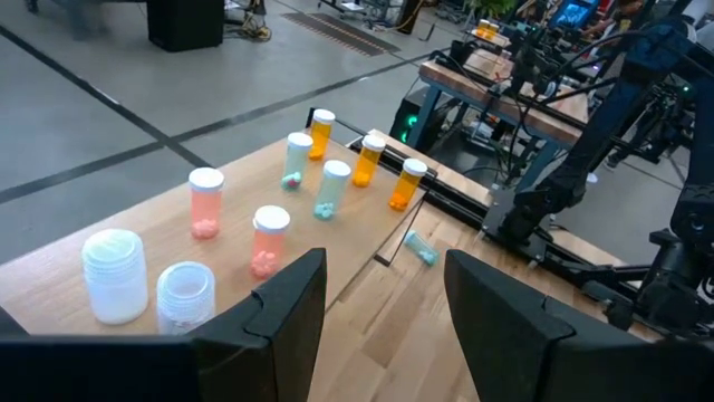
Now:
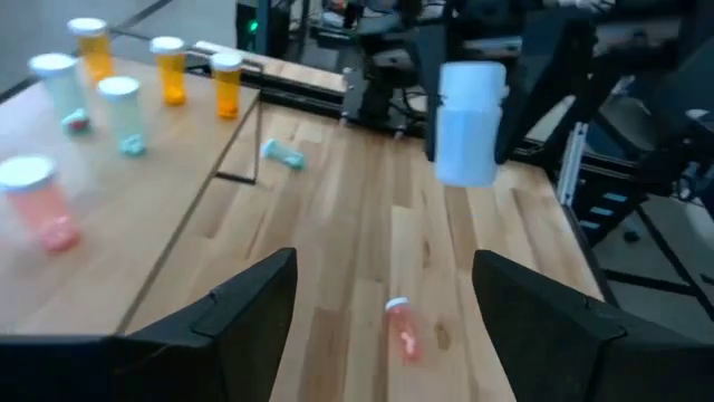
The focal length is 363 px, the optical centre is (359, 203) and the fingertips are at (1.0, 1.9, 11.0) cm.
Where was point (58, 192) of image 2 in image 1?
[281, 237]
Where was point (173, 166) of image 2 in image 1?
[346, 236]
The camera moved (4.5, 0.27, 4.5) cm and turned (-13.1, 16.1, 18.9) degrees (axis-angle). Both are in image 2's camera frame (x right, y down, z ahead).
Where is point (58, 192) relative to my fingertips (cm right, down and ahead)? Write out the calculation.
Same point in image 1: (281, 237)
Lens distortion: small
Without the rotation = (281, 237) rotated by (13.1, -16.1, -18.9) degrees = (170, 198)
Parallax in x = 170 − 58 = 112 px
Pixels from centre = 170 − 359 = -189 px
Depth = (focal length × move right − pixels from centre × move ahead) ÷ parallax = (363 × 4.5 − (-189) × 4.5) ÷ 112 = (1633.5 − (-850.5)) ÷ 112 = 2484 ÷ 112 = 22.2 cm
Right of the camera ≈ -18.7 cm
Down from the camera ≈ -0.7 cm
Offset = (right, down, depth) − fingertips = (-18.7, -0.7, 22.2) − (1.0, 1.9, 11.0) = (-19.7, -2.6, 11.2) cm
If I closed now, would that point be between the fingertips? no
